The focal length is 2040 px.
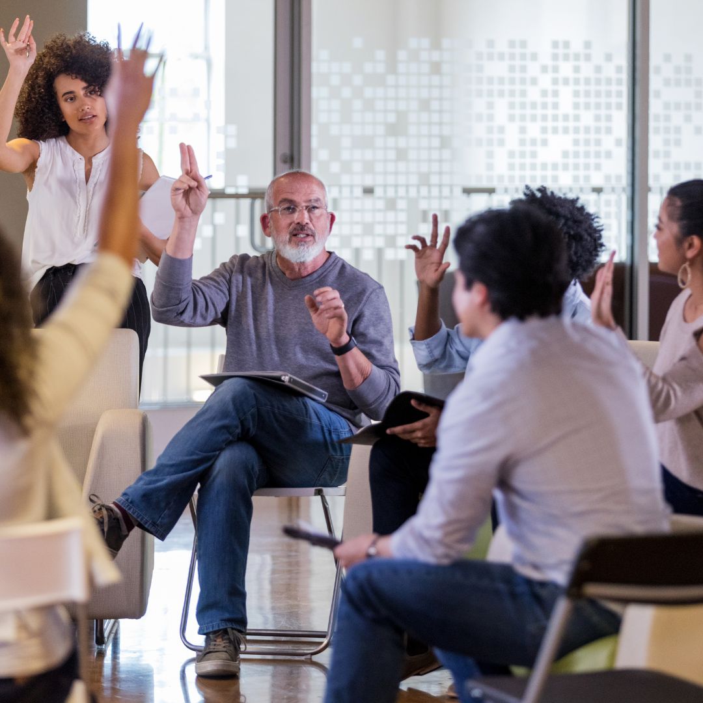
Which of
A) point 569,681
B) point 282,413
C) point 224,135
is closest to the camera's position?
point 569,681

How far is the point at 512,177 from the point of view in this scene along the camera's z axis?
1070 centimetres

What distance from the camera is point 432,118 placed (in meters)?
10.5

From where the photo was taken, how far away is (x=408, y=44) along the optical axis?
10336 mm

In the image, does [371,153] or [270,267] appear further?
[371,153]

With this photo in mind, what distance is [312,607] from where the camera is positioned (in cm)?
633

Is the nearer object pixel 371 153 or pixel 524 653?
pixel 524 653

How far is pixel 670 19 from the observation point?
36.0 feet

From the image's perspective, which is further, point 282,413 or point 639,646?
point 282,413

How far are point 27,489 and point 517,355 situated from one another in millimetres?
862

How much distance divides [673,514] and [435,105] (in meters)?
6.83

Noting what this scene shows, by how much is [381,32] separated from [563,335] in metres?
7.40

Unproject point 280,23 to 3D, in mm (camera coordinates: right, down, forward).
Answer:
(-352, -1635, 10156)

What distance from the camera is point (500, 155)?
10.7m

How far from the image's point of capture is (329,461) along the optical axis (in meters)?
5.48

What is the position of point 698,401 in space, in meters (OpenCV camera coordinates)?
(0.69, 0.10, 4.05)

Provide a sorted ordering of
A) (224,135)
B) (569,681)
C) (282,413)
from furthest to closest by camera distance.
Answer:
(224,135) > (282,413) > (569,681)

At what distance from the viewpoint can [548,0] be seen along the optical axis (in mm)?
10641

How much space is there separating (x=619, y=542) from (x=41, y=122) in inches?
185

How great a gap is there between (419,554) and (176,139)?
7.41 metres

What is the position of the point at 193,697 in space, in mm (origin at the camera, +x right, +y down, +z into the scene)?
(-365, 799, 4703)

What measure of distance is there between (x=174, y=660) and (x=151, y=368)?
5.31 m

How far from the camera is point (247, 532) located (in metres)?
5.17
